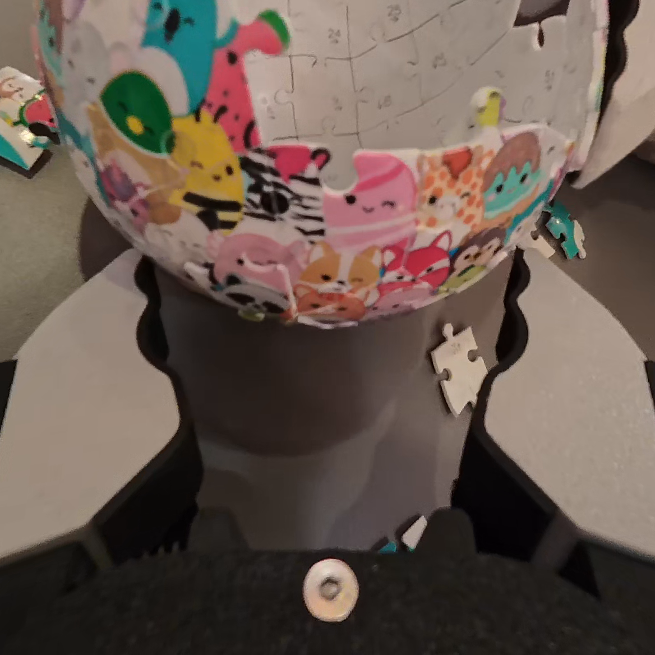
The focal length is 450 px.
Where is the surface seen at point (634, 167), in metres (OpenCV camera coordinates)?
(0.225, -0.119, 0.315)

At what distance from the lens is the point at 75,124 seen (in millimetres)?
76

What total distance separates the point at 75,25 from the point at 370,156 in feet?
0.159

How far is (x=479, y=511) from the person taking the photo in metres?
0.078

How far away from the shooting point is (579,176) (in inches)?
4.60

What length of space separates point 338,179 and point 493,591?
0.182ft

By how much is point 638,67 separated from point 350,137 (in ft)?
0.262

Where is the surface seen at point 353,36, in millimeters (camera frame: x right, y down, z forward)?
(7, -79, 113)

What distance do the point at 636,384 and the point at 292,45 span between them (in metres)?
0.120

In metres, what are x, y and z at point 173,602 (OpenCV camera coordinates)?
(-0.016, 0.029, 0.052)

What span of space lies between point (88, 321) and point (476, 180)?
8.1 centimetres

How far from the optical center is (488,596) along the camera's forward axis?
0.052 metres

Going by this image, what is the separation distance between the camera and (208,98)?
0.060 meters

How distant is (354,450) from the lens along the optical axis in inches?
6.80

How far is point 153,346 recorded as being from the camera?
0.322 feet

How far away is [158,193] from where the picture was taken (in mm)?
73

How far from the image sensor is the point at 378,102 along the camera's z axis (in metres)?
0.117
